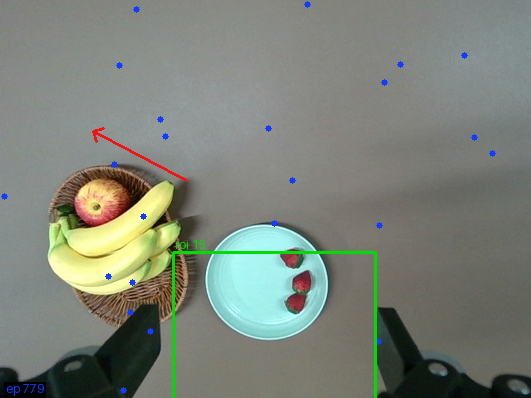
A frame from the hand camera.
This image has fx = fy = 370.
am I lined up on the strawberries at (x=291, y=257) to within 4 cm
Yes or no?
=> no
